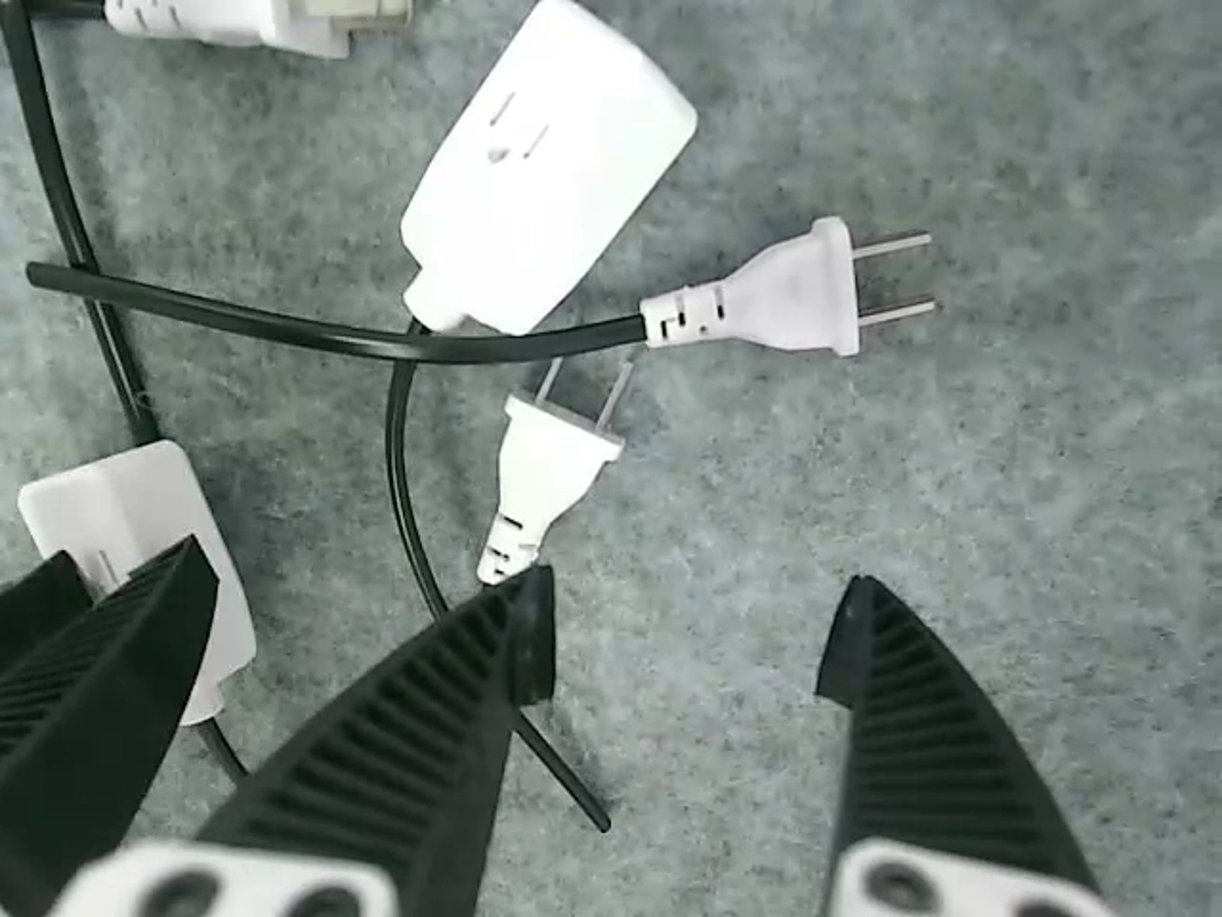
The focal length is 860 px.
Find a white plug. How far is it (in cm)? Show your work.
Pixel: (791, 300)
Opposite edges: (785, 348), (790, 239)
Span in pixels = √((790 - 785)² + (348 - 239)²) = 109 px
Real span ≈ 2.0 cm
Distance from the camera = focal length × real span / span in pixels = 860 × 2.0 / 109 = 15.8 cm
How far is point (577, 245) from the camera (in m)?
0.145
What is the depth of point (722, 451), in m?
0.178
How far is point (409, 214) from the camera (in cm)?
15.5
